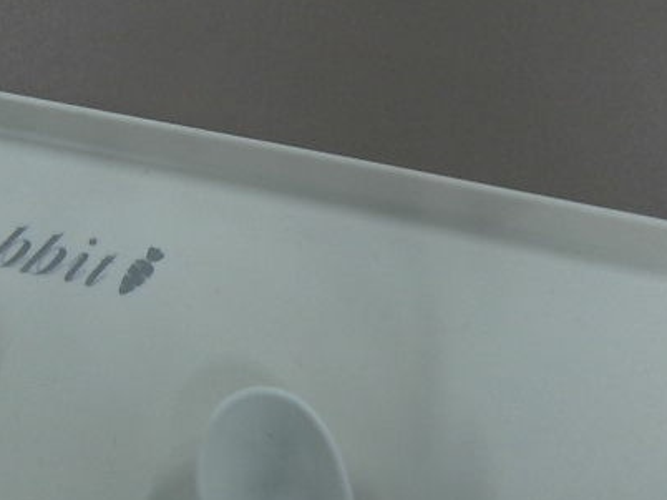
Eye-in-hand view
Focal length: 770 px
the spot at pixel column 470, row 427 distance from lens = 21.0 cm.
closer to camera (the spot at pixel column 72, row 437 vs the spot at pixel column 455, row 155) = The spot at pixel column 72, row 437.
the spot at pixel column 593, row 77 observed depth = 26.2 cm.
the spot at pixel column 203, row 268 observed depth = 22.9 cm.
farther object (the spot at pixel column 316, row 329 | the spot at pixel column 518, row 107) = The spot at pixel column 518, row 107.
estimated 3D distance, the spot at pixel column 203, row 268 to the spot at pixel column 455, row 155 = 8.8 cm.
